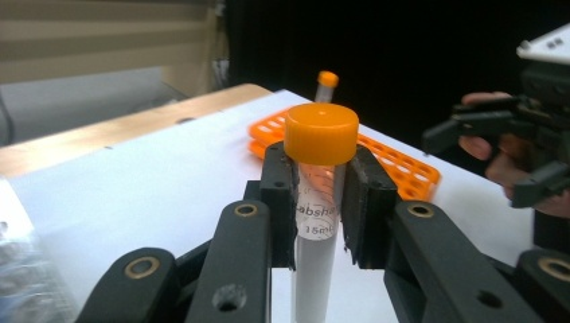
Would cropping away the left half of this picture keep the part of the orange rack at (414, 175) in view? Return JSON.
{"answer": "yes"}
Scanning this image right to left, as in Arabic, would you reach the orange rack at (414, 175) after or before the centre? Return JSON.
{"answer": "before"}
